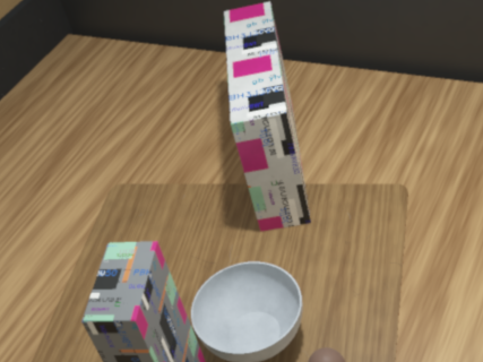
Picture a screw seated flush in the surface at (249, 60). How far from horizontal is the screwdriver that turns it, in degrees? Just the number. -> 90
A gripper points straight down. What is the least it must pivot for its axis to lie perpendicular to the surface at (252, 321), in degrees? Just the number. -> 0
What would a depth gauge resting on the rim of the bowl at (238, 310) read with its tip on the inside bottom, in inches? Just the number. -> 2
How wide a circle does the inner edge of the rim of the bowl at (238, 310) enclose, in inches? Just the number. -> 5
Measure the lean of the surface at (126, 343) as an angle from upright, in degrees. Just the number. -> 0
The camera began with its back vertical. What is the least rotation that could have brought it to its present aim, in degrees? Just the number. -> 42
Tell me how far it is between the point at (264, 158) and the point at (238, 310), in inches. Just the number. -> 7
